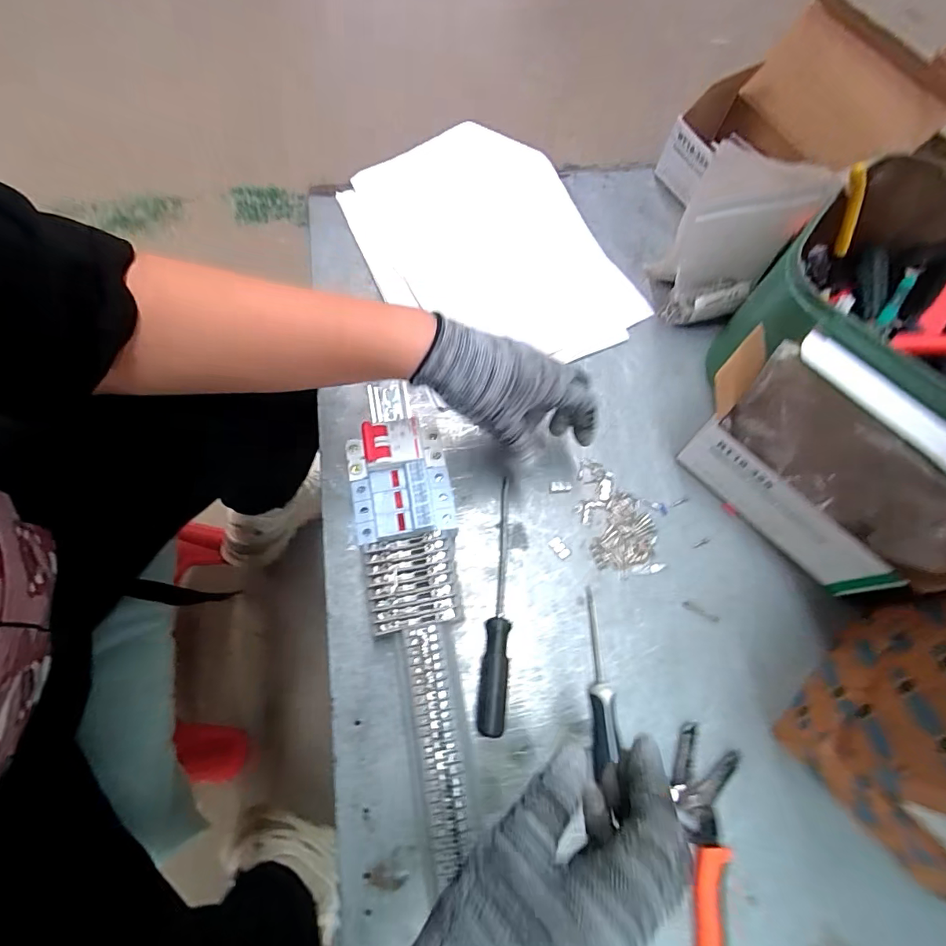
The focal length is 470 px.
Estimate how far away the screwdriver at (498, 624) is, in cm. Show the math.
Opposite edges: (508, 476), (487, 737)
True size parallel to the image plane ~ 21.2 cm
Apparent size = sqrt((508 - 487)**2 + (737 - 476)**2) = 262 px
Depth = focal length * true size / apparent size = 470 * 21.2 / 262 = 38.0 cm
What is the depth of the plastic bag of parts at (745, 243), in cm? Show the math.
Opposite edges: (807, 163), (667, 322)
True size parallel to the image plane ~ 19.6 cm
Apparent size = sqrt((807 - 667)**2 + (322 - 163)**2) = 212 px
Depth = focal length * true size / apparent size = 470 * 19.6 / 212 = 43.5 cm
